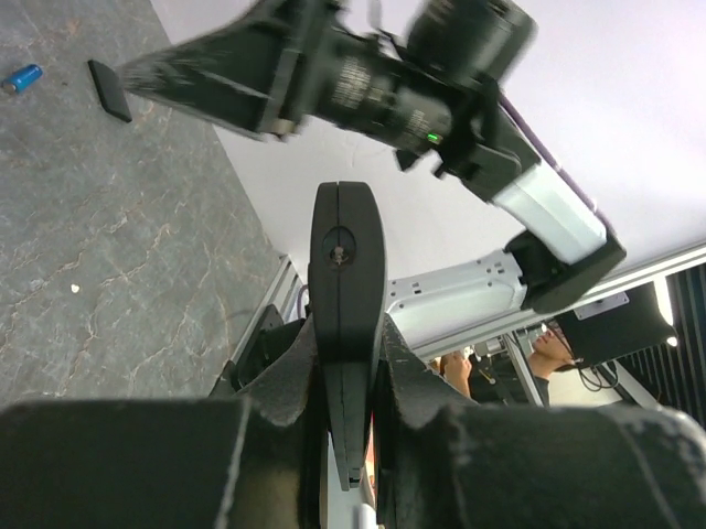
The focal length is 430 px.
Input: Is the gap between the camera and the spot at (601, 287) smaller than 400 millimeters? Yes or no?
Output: no
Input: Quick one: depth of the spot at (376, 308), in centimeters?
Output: 7.7 centimeters
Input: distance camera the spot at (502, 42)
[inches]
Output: 10.6 inches
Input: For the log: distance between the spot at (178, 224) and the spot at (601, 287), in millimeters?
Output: 768 millimeters
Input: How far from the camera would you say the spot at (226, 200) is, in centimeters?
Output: 65.1 centimeters
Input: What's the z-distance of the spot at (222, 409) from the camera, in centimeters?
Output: 3.7 centimeters
